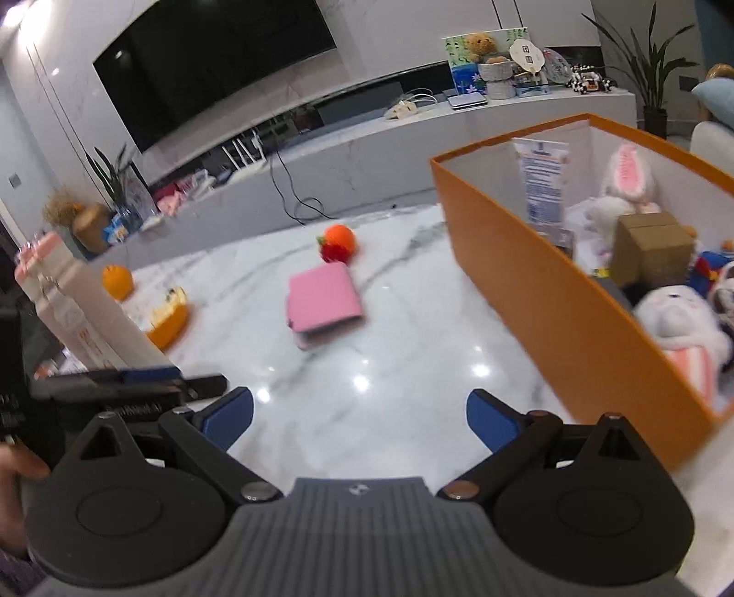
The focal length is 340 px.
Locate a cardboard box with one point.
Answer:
(652, 248)

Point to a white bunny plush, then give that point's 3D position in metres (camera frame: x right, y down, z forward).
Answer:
(625, 183), at (0.227, -0.109, 0.219)

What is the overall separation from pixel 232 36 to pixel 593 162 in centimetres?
147.9

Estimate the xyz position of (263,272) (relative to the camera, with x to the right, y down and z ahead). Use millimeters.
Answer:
(-148, -54, 494)

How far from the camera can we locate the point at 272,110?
138.6cm

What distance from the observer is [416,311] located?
0.329 meters

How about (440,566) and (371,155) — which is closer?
(440,566)

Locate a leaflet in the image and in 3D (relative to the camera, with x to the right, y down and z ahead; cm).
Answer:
(542, 179), at (16.7, -12.2, 27.6)

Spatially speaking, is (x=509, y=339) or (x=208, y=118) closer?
(x=509, y=339)

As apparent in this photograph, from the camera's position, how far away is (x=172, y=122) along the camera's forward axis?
4.394 feet

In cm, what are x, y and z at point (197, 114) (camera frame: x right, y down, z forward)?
(-79.6, -93.2, 131.4)

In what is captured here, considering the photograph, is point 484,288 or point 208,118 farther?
point 208,118

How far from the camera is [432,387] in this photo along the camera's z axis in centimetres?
26.3

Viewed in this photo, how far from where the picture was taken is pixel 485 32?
0.993m

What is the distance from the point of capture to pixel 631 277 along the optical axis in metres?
0.194

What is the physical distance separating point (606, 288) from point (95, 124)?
7.955 feet

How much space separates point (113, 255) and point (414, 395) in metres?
2.301

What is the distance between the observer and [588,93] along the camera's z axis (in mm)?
944

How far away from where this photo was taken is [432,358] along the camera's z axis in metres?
0.283

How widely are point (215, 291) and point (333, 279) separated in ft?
0.788
